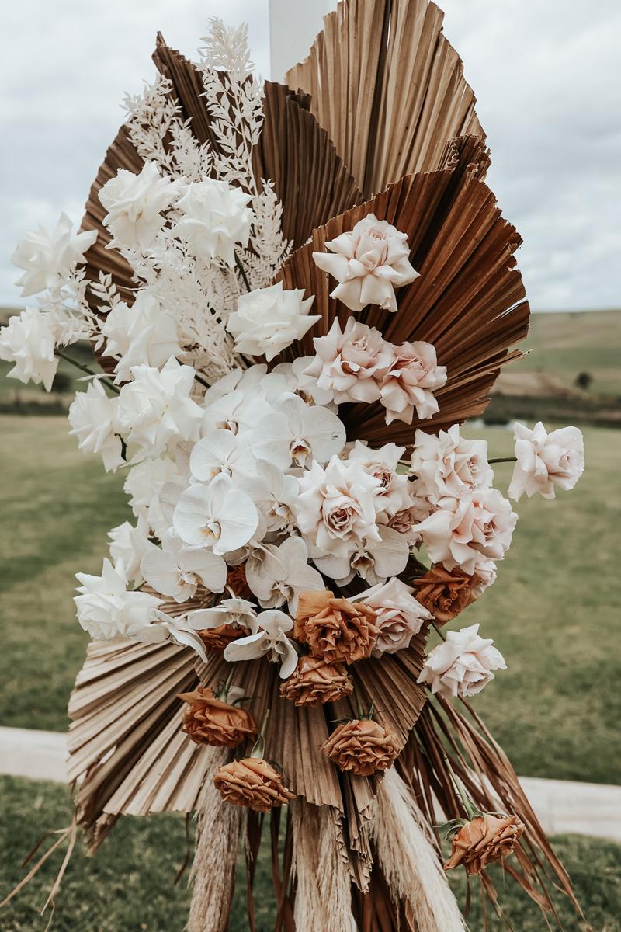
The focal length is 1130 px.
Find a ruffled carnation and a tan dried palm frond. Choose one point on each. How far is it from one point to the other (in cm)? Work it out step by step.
Ruffled carnation: at (368, 264), depth ≈ 108.2 cm
Tan dried palm frond: at (439, 293), depth ≈ 114.6 cm
Difference across the image ≈ 7.8 cm
Depth difference = 114.6 - 108.2 = 6.4 cm
Straight-line distance = √(difference across the image² + depth difference²) = √(7.8² + 6.4²) = 10.1 cm
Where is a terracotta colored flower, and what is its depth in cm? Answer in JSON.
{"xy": [335, 627], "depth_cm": 107.7}
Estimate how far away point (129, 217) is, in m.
1.17
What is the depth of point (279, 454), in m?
1.12
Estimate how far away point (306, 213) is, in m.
1.25
